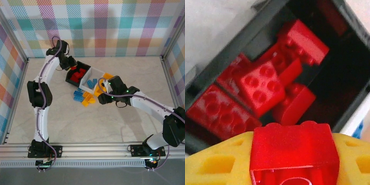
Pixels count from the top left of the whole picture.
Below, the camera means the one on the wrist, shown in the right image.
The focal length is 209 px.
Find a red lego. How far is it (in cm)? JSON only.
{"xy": [292, 144], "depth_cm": 7.1}
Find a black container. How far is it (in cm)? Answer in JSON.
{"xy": [232, 49], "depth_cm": 13.5}
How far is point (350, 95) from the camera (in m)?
0.193
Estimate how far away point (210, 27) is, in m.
0.200
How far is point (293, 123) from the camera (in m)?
0.213
